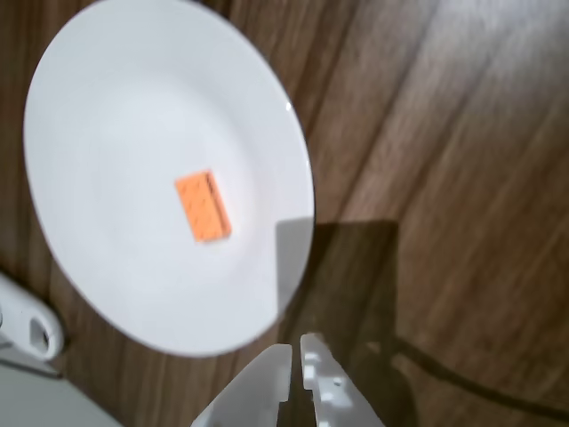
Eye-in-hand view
**Question:** What is the depth value of the surface at (x=68, y=192), in mm?
**Answer:** approximately 206 mm

**Question:** What distance is the surface at (x=449, y=385) from the camera at, in mm?
**Answer:** approximately 143 mm

**Question:** Which one's further back, the plate near (x=108, y=107) or the surface at (x=237, y=108)?
**Answer:** the plate near (x=108, y=107)

